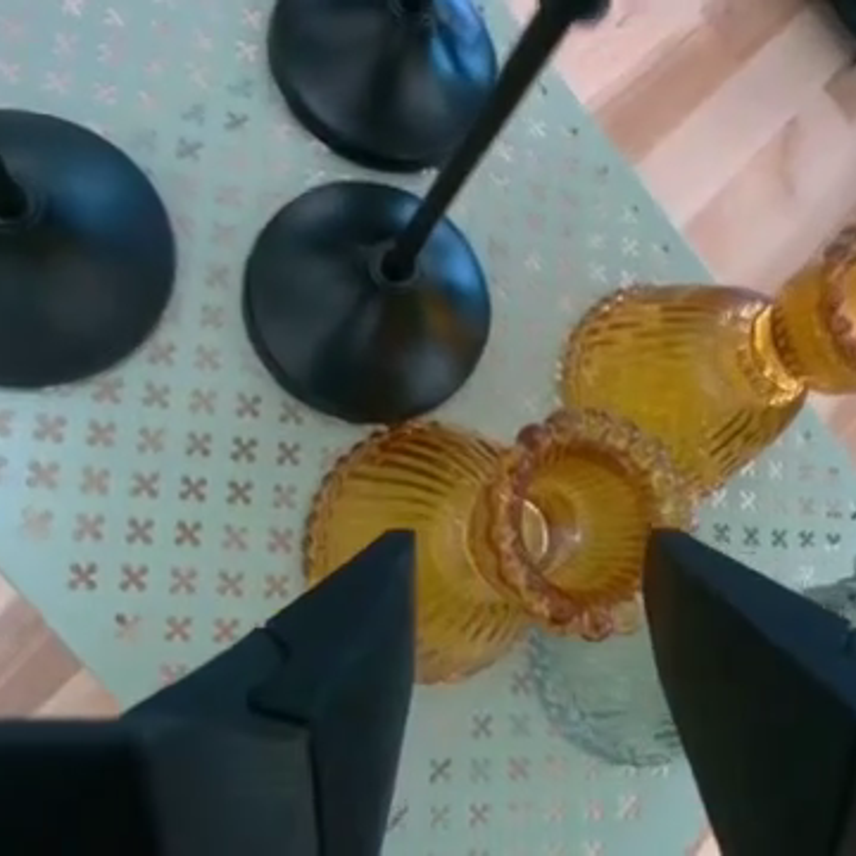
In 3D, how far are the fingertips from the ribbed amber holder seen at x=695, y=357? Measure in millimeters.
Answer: 120
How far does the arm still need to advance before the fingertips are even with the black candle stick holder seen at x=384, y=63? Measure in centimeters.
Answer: 14.2
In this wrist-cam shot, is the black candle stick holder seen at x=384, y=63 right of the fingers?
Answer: no
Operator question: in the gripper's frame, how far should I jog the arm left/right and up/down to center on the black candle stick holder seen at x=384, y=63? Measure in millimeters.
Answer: 34 left / 80 up
